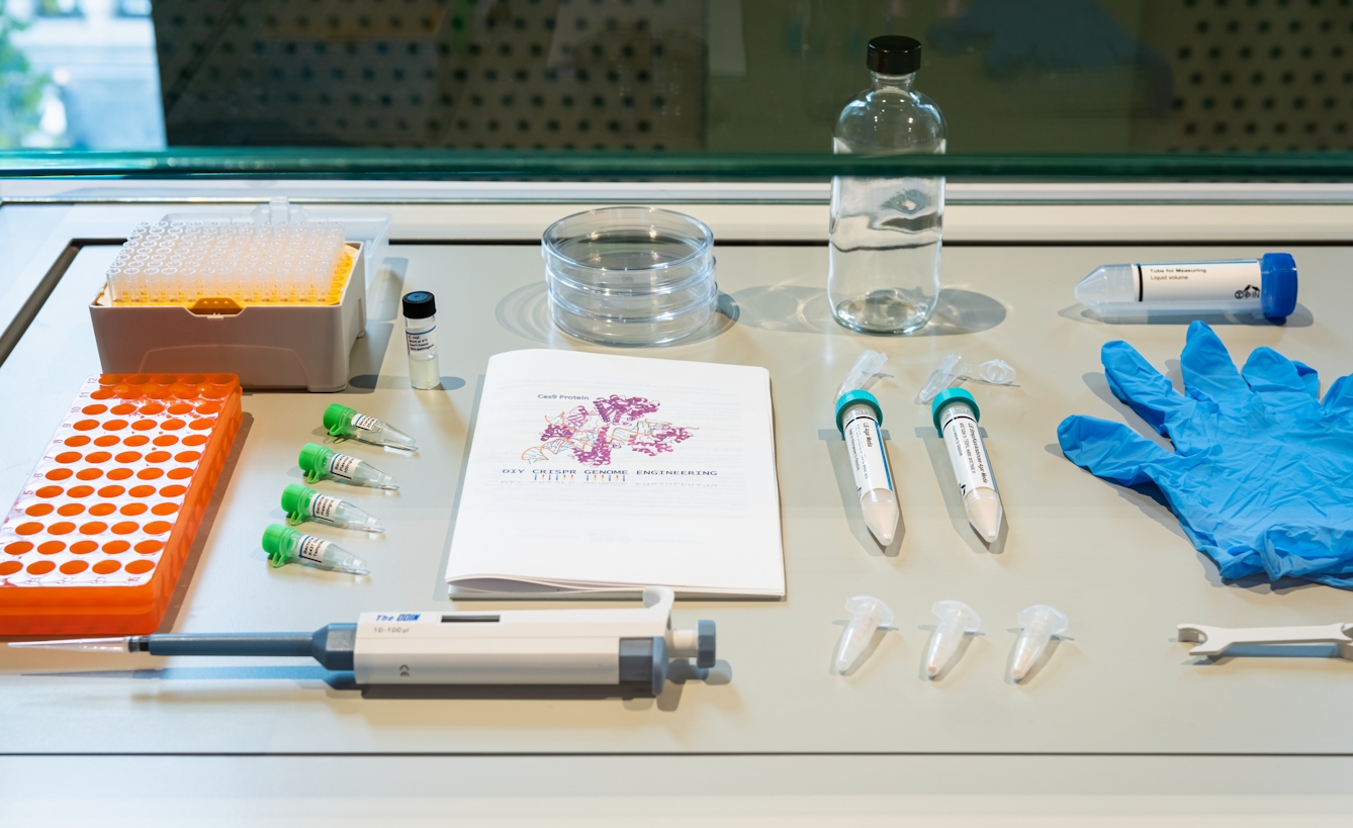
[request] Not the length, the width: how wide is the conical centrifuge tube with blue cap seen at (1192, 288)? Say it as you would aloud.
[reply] three centimetres
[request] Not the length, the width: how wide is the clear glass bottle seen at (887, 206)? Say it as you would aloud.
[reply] six centimetres
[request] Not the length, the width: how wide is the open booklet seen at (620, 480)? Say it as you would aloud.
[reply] fourteen centimetres
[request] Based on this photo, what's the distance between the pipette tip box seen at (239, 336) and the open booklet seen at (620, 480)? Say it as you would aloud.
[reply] twenty centimetres
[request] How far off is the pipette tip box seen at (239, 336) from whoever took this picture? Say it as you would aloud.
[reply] eighty-two centimetres
